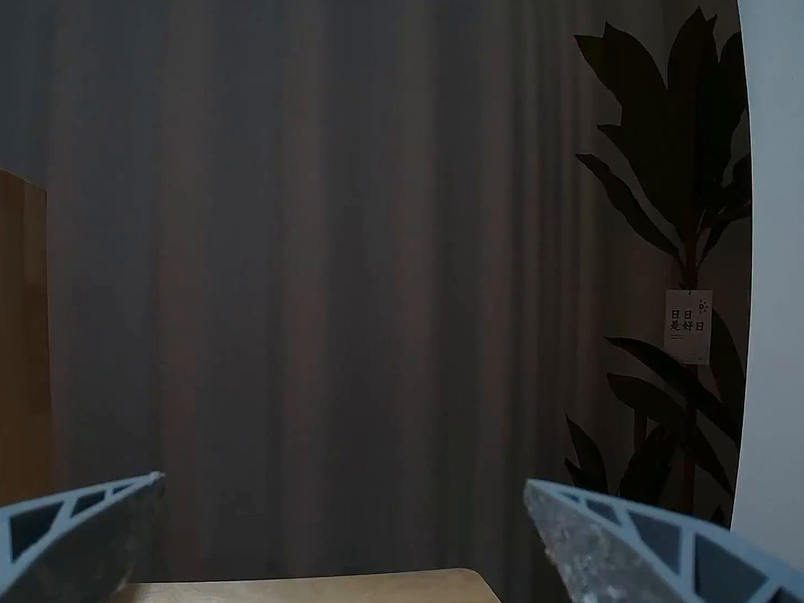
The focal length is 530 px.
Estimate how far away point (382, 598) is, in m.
0.497
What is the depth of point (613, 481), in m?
1.149
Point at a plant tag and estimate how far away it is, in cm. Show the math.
Position in the image: (685, 305)
Opposite edges: (686, 364), (689, 290)
Span in the image = √((689 - 686)² + (364 - 290)²) = 74 px
Real span ≈ 12.5 cm
Distance = focal length × real span / span in the image = 530 × 12.5 / 74 = 89.5 cm
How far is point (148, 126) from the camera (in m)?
1.005
